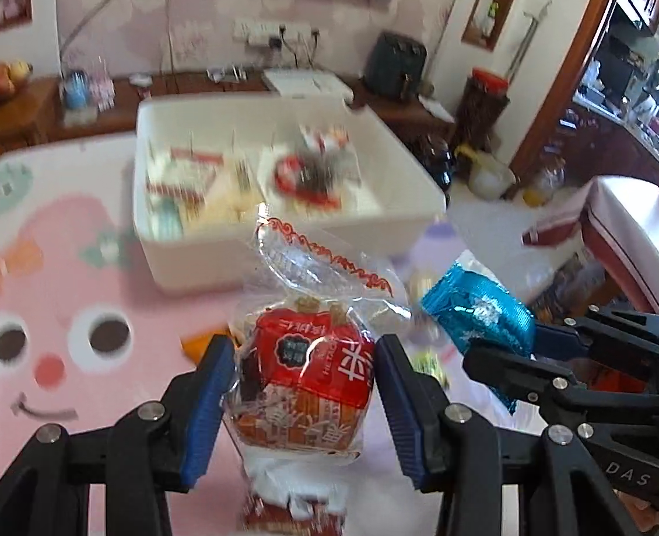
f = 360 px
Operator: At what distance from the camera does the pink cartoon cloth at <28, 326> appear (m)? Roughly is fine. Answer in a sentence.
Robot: From the viewpoint of this photo, the pink cartoon cloth at <28, 326> is 0.25 meters away.
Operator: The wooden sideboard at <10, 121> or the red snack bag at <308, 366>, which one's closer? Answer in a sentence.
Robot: Comparing how far the red snack bag at <308, 366> and the wooden sideboard at <10, 121> are from the camera, the nearer is the red snack bag.
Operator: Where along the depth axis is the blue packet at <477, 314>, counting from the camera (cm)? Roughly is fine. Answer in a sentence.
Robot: In this image, the depth of the blue packet at <477, 314> is roughly 15 centimeters.
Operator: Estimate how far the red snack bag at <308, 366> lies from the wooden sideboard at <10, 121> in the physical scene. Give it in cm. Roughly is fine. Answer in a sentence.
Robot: Measured in 3D, the distance from the wooden sideboard at <10, 121> to the red snack bag at <308, 366> is 120 centimeters.
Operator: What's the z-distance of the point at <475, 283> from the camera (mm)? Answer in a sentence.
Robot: From the lens, the point at <475, 283> is about 154 millimeters away.
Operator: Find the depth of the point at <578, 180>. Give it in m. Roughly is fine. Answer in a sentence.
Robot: The camera sees the point at <578, 180> at a depth of 2.39 meters.
